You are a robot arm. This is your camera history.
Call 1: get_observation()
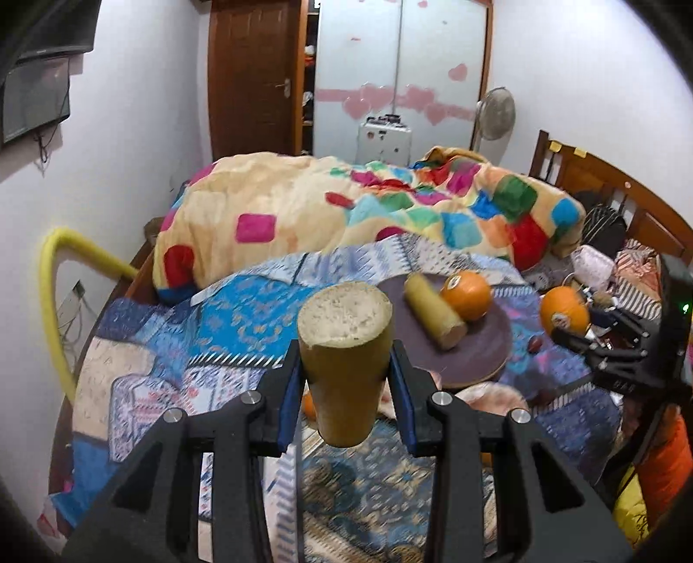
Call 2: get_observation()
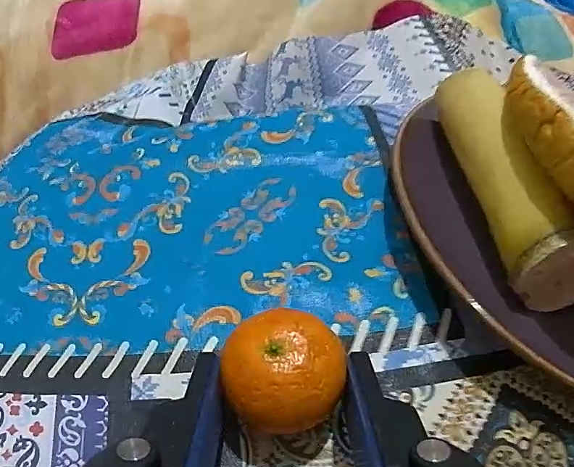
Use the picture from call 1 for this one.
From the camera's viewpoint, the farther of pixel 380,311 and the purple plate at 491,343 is the purple plate at 491,343.
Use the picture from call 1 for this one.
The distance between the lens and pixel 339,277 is 50.6 cm.
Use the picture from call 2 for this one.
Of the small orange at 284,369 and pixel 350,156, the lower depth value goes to the small orange at 284,369.
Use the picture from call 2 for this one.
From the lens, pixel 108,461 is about 6.8 cm away.
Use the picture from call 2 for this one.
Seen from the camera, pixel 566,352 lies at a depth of 12.3 cm.
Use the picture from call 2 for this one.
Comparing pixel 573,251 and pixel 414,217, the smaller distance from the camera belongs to pixel 573,251.
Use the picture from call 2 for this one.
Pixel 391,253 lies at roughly 16.4 cm from the camera.
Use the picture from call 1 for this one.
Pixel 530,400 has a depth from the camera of 22.9 cm.
